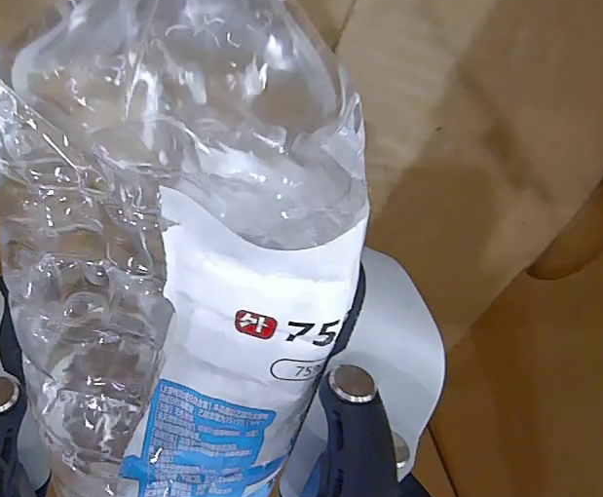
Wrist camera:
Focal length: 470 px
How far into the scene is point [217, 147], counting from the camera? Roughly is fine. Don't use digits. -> seven centimetres
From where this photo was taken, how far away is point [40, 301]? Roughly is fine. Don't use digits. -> eight centimetres
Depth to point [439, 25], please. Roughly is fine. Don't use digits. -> seventeen centimetres
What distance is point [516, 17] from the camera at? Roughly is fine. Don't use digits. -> seventeen centimetres
